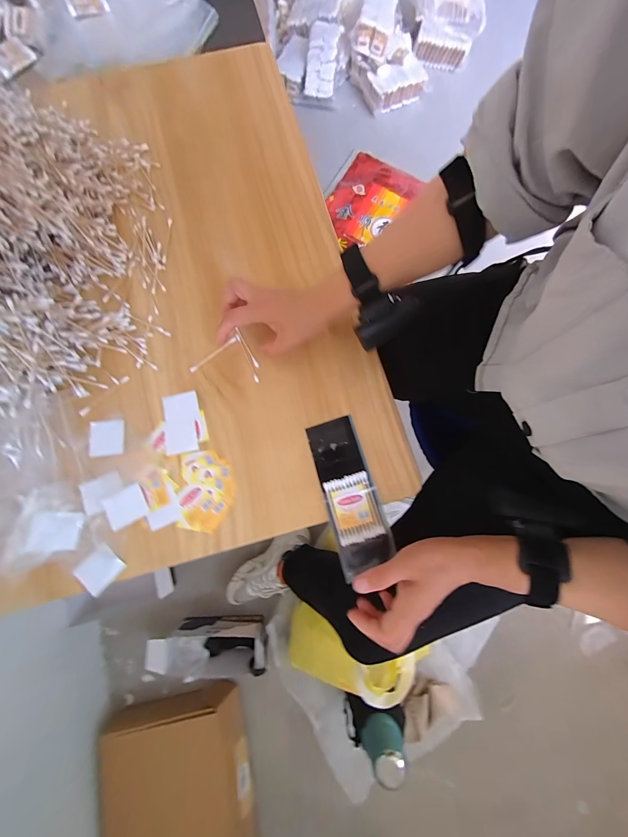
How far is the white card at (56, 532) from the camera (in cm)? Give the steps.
Edges: (28, 532), (81, 532)
Actual span ≈ 5.9 cm
Span in pixels = 81 - 28 = 53 px
Focal length ≈ 290 px
Depth = focal length * actual span / span in pixels = 290 * 5.9 / 53 = 32.3 cm
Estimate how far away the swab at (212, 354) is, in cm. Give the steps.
Edges: (189, 372), (237, 338)
Actual span ≈ 7.6 cm
Span in pixels = sqrt((237 - 189)^2 + (372 - 338)^2) = 59 px
Depth = focal length * actual span / span in pixels = 290 * 7.6 / 59 = 37.4 cm
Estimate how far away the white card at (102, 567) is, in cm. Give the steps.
Edges: (82, 586), (115, 554)
Actual span ≈ 5.2 cm
Span in pixels = sqrt((115 - 82)^2 + (586 - 554)^2) = 46 px
Depth = focal length * actual span / span in pixels = 290 * 5.2 / 46 = 32.8 cm
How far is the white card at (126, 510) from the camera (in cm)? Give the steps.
Edges: (105, 516), (144, 497)
Actual span ≈ 5.0 cm
Span in pixels = sqrt((144 - 105)^2 + (516 - 497)^2) = 43 px
Depth = focal length * actual span / span in pixels = 290 * 5.0 / 43 = 33.7 cm
